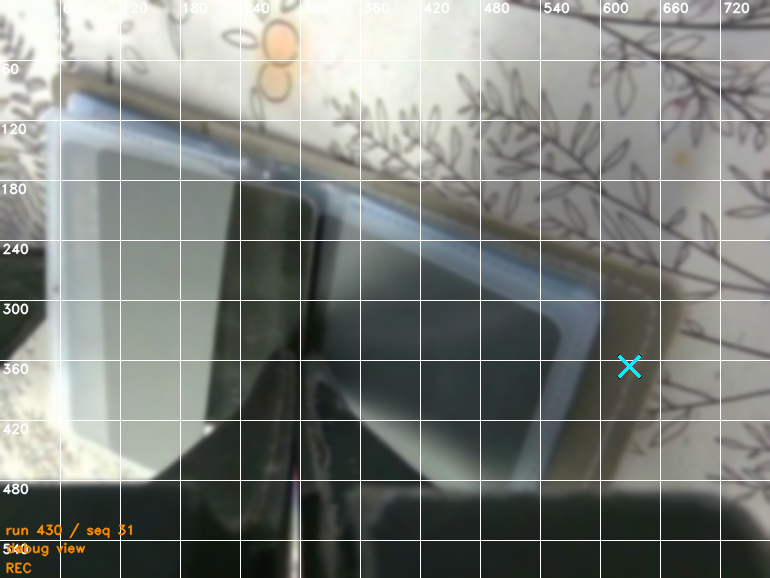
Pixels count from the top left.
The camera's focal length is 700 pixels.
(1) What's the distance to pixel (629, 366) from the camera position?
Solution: 11.2 cm
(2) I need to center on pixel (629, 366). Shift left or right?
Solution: right
